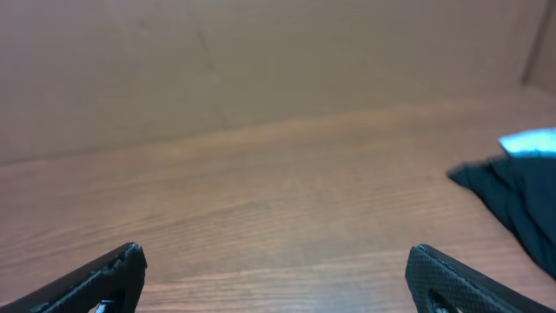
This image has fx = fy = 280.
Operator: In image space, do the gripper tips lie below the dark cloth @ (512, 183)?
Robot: Yes.
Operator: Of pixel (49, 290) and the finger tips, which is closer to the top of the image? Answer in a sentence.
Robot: The finger tips are nearer the top of the image than pixel (49, 290).
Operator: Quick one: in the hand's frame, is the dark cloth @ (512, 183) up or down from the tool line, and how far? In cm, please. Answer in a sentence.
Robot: The up/down offset of the dark cloth @ (512, 183) from the tool axis, in the tool frame, is 10.9 centimeters down.
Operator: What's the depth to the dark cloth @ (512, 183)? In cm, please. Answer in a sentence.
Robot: Relative to the camera, the dark cloth sits at a depth of 35.7 centimeters.
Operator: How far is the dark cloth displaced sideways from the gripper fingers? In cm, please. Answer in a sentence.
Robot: Laterally, the dark cloth lies away from the gripper tips by 30.2 centimeters to the right.
